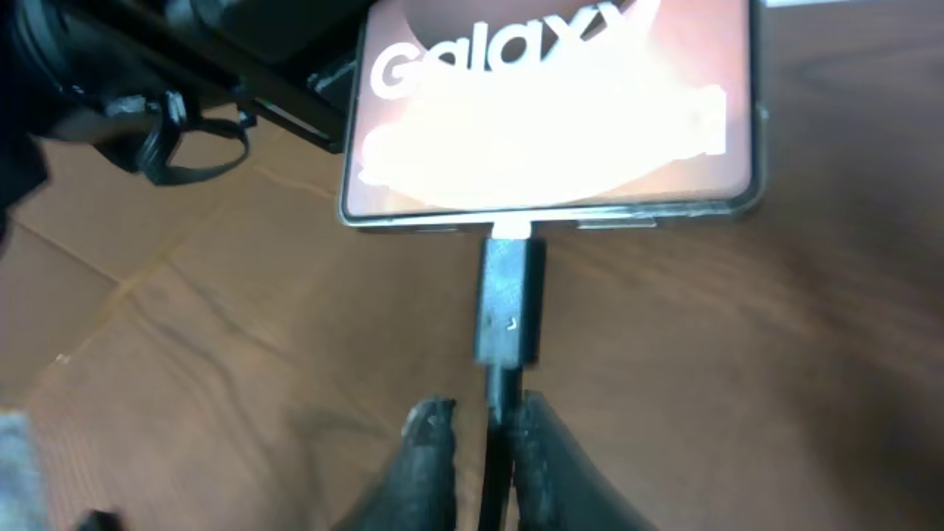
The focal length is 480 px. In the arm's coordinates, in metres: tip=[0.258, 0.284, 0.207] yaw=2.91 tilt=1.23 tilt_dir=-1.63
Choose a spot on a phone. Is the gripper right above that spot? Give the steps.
Phone: pixel (549, 109)
Spot straight below the gripper: below the picture
Offset right in the picture: about 0.035 m
Offset up in the picture: about 0.036 m
Picture right, in the arm's axes = (cos(yaw), sin(yaw)) = (cos(2.91), sin(2.91)) = (-0.973, 0.230)
Picture up, in the arm's axes = (-sin(yaw), cos(yaw)) = (-0.230, -0.973)
Move = offset right * picture right + offset up * picture up = 0.035 * (-0.973, 0.230) + 0.036 * (-0.230, -0.973) = (-0.042, -0.027) m
Target = tip + move = (0.258, 0.284) + (-0.042, -0.027) = (0.216, 0.257) m
Length of the move = sqrt((-0.042)^2 + (-0.027)^2) = 0.050 m
Lined up (within 0.02 m)? 0.050 >= 0.02, so no
